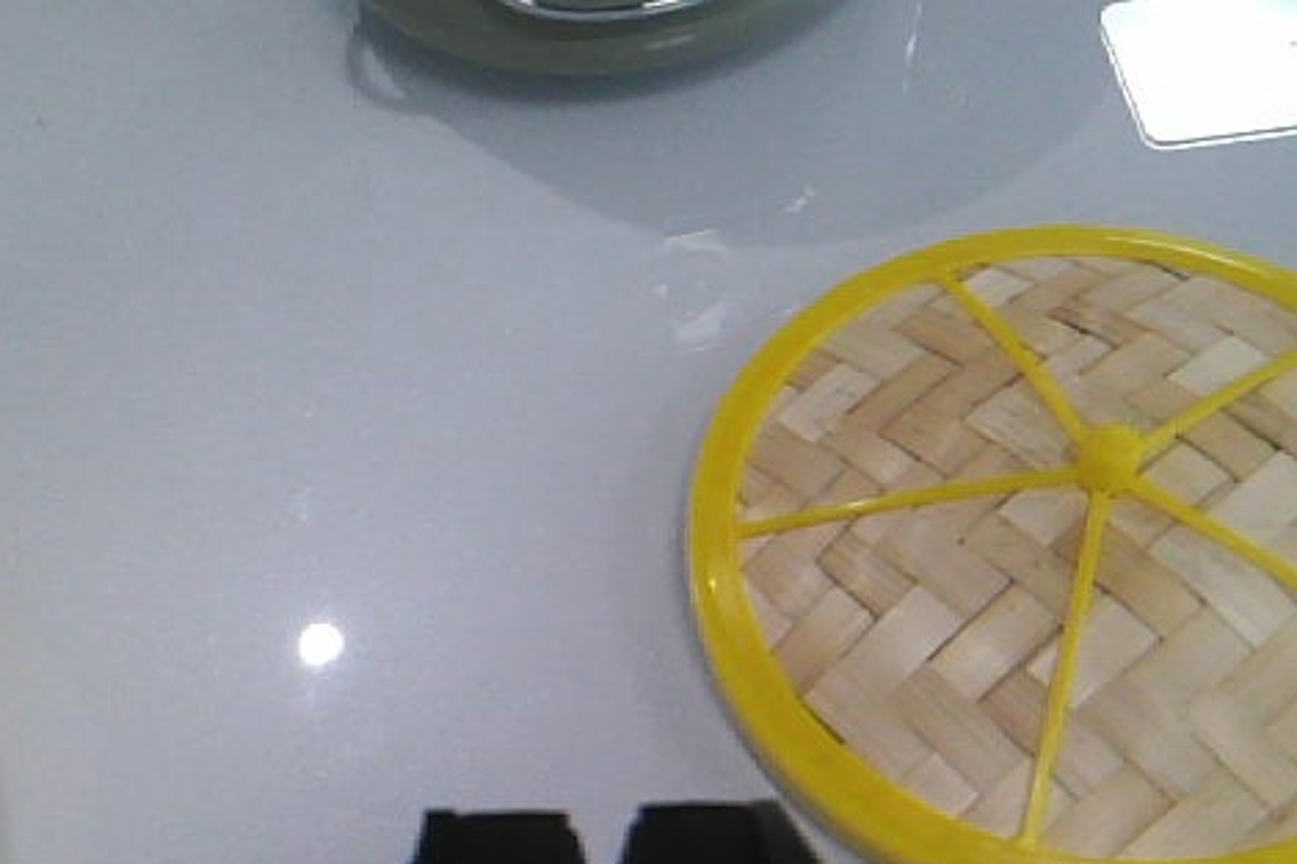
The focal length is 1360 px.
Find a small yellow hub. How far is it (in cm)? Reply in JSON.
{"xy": [1110, 454], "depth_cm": 35.2}
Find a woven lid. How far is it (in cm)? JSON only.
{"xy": [1085, 536], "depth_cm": 34.9}
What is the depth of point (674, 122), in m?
0.51
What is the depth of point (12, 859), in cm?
37.7
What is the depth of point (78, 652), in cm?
41.1
